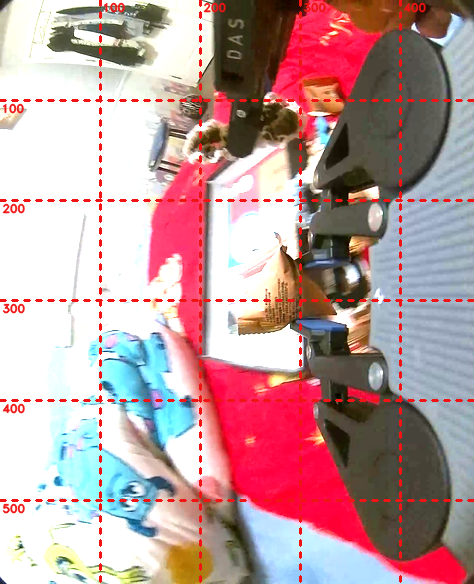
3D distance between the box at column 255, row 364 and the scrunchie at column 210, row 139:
26 cm
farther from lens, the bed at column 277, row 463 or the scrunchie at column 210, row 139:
the bed
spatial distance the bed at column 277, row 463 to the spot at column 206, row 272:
31 cm
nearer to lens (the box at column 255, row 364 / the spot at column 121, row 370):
the box at column 255, row 364
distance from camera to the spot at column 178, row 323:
63 cm
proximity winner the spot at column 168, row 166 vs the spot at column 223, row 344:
the spot at column 223, row 344
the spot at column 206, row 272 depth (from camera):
45 cm
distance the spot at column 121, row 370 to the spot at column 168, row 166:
146 cm
